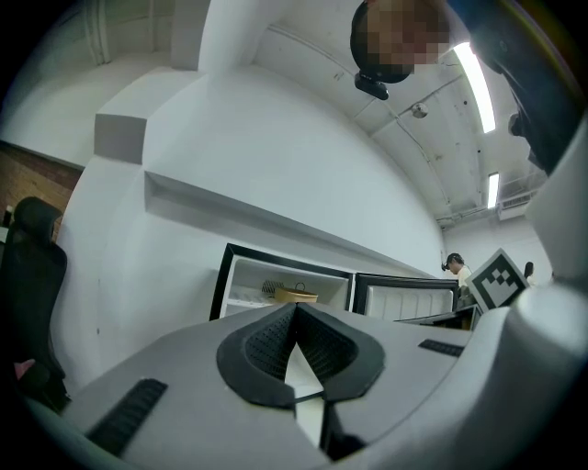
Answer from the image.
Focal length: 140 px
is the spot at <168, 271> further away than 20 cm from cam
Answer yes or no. yes
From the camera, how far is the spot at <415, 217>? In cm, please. 160.2 cm
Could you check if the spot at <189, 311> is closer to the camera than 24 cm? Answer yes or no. no
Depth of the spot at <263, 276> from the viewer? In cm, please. 52.3 cm
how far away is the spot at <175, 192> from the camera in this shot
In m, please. 0.587 m
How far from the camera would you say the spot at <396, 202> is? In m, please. 1.343 m
